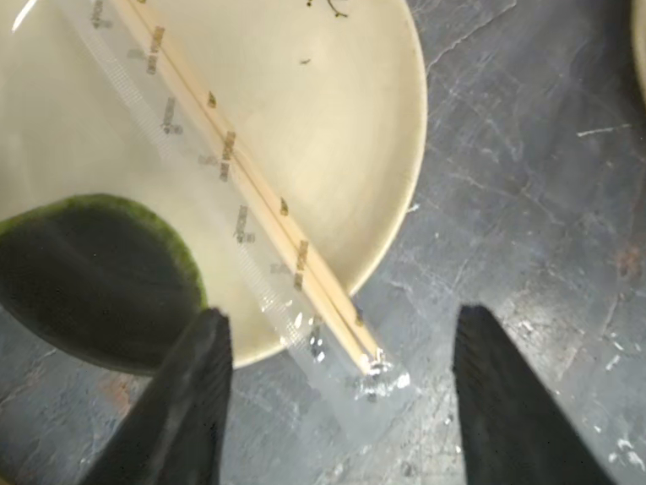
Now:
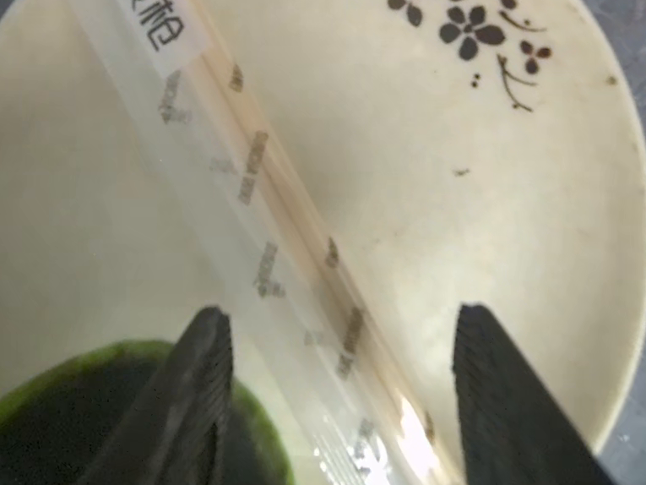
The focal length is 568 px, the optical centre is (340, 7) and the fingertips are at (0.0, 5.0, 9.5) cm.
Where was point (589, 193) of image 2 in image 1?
[385, 61]
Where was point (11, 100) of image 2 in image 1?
out of view
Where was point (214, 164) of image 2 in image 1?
[130, 53]
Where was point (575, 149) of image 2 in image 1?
[374, 34]
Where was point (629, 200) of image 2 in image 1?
[407, 59]
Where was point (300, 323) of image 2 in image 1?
[195, 150]
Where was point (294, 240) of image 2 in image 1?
[188, 98]
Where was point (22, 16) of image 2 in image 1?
out of view
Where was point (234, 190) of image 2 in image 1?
[144, 67]
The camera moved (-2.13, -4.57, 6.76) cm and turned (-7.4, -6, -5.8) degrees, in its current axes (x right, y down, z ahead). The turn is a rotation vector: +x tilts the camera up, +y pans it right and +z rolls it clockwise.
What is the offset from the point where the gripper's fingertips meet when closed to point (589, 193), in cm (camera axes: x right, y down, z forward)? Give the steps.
Same point in image 1: (385, 61)
Lens distortion: small
Corrected for the turn = (385, 61) rotated by (7.4, 6, 5.8) degrees = (443, -5)
Disparity in y = -5 - 193 = -198 px
Pixels from centre = -5 - 7 = -12 px
Depth = (focal length * move down - pixels from centre * move ahead) / disparity = (568 * (-4.57) - (-12) * 6.76) / (-198) = (-2595.76 - (-81.12)) / (-198) = -2514.64 / (-198) = 12.7 cm
Right of the camera: about 5.6 cm
Down from the camera: about 3.9 cm
From the fingertips = (right, down, depth) - fingertips = (5.6, 3.9, 12.7) - (0.0, 5.0, 9.5) = (5.6, -1.1, 3.2) cm
Between the fingers? no
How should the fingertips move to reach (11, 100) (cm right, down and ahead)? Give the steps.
Same point in image 1: out of view, so can't triangulate
Estimated depth: about 11.9 cm
Right of the camera = (x - centre x) * depth / focal length = (11 - 340) * 11.9 / 568 = -6.9 cm
Down from the camera = (y - centre y) * depth / focal length = (100 - 7) * 11.9 / 568 = 1.9 cm
From the fingertips = (right, down, depth) - fingertips = (-6.9, 1.9, 11.9) - (0.0, 5.0, 9.5) = (-6.9, -3.1, 2.4) cm
Between the fingers? no
